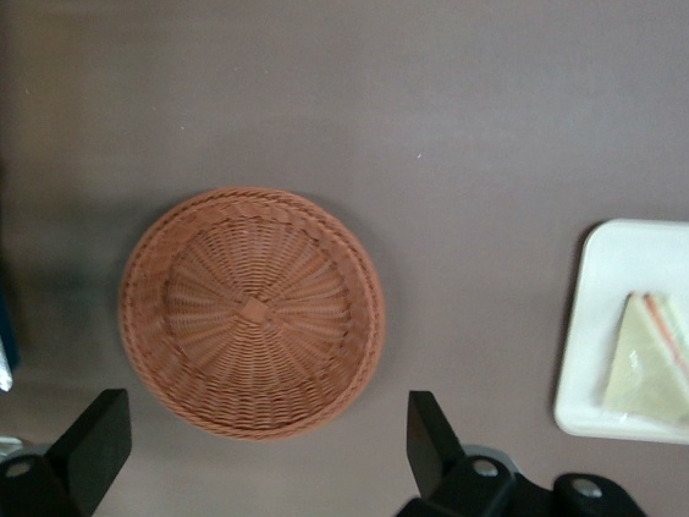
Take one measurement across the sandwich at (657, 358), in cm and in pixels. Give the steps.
Actual size: about 15.0 cm
Endpoints: (647, 420), (668, 302)
Size in the image = sqrt((668 - 647)^2 + (420 - 302)^2) = 120 px
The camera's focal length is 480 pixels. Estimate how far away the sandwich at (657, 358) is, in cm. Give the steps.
Depth = focal length * actual size / size in the image = 480 * 15.0 / 120 = 60.0 cm
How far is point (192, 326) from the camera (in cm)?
56.8
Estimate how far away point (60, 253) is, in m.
0.571
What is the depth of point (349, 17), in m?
0.502
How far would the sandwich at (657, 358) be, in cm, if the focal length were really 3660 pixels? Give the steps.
Depth = focal length * actual size / size in the image = 3660 * 15.0 / 120 = 457.5 cm
